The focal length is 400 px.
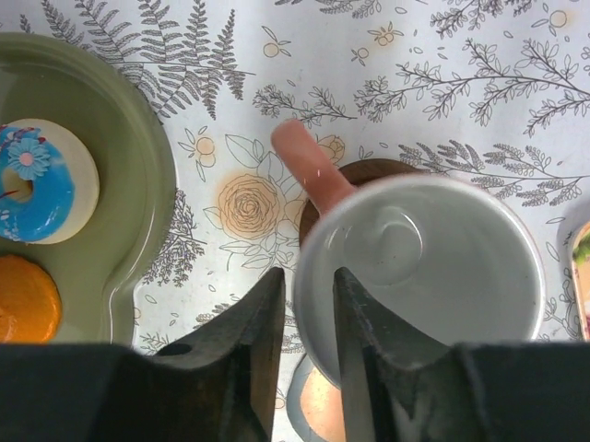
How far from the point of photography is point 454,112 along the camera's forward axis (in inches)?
8.76

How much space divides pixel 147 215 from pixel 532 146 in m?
0.224

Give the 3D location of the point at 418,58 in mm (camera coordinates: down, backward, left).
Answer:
(-91, -220, -69)

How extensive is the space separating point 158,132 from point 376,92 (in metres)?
0.127

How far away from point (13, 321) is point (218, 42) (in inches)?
7.83

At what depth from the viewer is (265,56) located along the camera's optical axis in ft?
0.746

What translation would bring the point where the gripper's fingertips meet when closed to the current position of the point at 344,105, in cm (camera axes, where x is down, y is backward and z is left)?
(-8.6, -7.8, -2.3)

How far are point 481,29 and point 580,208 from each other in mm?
117

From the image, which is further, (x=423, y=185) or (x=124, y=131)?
(x=124, y=131)

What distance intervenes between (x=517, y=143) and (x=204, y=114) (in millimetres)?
181

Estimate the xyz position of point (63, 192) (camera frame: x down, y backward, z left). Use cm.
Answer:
(-1.5, -21.3, 12.2)

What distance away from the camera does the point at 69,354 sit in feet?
0.113

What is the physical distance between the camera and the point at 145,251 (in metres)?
0.236

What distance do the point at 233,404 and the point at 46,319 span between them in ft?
0.773

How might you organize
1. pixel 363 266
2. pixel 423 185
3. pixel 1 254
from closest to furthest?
pixel 423 185, pixel 363 266, pixel 1 254

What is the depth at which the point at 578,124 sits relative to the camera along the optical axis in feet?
0.714

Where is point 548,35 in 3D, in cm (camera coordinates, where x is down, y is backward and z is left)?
(-10.3, -21.3, -14.0)

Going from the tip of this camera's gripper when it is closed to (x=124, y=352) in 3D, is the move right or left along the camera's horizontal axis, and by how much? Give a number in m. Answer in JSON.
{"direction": "left", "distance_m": 0.020}

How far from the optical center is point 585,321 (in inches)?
8.89

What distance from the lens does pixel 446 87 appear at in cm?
22.1

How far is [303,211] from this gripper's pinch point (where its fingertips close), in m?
0.090

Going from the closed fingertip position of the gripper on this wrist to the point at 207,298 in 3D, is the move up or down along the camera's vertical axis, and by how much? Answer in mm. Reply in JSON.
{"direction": "down", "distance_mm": 28}

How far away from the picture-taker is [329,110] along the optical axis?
228 mm

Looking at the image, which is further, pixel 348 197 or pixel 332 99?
pixel 332 99

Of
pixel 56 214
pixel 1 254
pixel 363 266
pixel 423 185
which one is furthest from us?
pixel 1 254

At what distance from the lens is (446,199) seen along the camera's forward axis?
13.7 centimetres

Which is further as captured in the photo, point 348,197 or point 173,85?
point 173,85
